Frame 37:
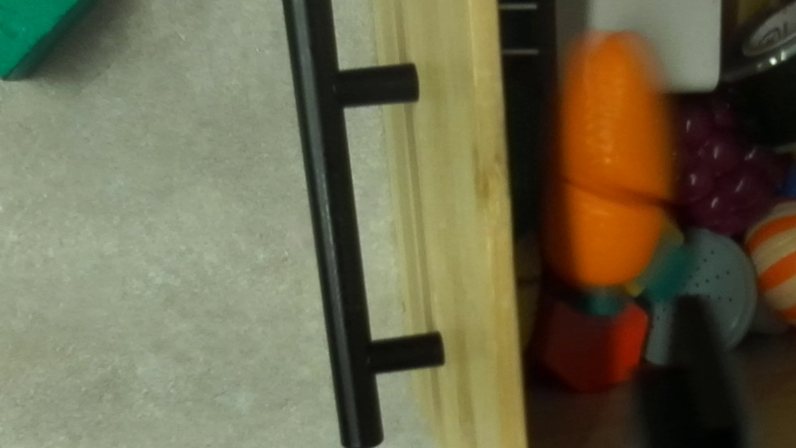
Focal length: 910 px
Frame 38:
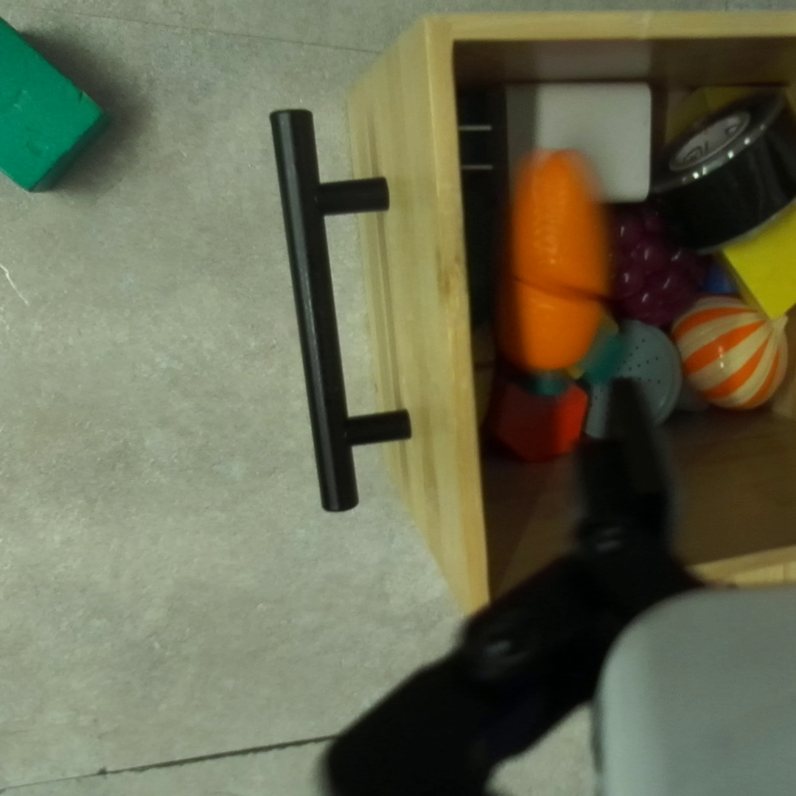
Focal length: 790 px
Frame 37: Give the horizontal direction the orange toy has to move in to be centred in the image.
left
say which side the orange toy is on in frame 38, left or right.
right
